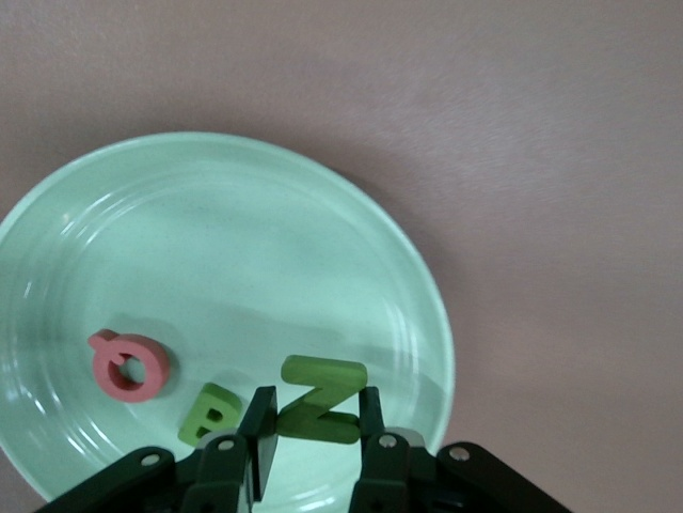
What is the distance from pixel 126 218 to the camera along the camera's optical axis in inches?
6.77

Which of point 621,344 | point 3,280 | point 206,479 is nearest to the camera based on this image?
point 206,479

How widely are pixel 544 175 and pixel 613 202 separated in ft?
0.104

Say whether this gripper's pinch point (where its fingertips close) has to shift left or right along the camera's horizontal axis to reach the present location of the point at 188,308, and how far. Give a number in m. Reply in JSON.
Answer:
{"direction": "left", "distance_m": 0.058}

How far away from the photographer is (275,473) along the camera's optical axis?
0.667 ft

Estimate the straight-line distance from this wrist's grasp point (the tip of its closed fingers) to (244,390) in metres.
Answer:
0.046

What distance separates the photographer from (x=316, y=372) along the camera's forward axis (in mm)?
151

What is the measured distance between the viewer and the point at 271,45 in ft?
0.527

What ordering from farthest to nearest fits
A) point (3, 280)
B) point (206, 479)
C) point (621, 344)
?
point (621, 344), point (3, 280), point (206, 479)

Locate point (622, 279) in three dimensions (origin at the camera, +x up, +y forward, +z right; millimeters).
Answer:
(-9, 180, 122)

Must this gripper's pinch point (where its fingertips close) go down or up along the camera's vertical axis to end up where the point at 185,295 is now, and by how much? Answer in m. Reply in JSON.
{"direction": "up", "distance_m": 0.043}

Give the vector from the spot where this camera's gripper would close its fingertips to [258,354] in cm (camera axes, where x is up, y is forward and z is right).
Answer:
(1.6, 2.4, -2.8)

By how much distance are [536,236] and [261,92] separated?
12.9 centimetres

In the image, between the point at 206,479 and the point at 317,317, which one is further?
the point at 317,317

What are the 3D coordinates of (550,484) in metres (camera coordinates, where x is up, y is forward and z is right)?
(-0.114, 0.206, 0.104)

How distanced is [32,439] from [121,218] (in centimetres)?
10.9

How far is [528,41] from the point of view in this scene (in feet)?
0.519

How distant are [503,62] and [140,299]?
181mm

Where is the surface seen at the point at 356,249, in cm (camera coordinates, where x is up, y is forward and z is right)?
(0.4, 17.2, 0.5)

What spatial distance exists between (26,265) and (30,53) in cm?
8.4

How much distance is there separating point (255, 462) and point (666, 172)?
192mm

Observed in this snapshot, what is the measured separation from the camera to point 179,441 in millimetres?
200

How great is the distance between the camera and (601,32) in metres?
0.157

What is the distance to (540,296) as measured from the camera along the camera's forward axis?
7.19 inches

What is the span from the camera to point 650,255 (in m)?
0.177

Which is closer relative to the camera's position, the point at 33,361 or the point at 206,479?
the point at 206,479

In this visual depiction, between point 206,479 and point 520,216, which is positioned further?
point 520,216
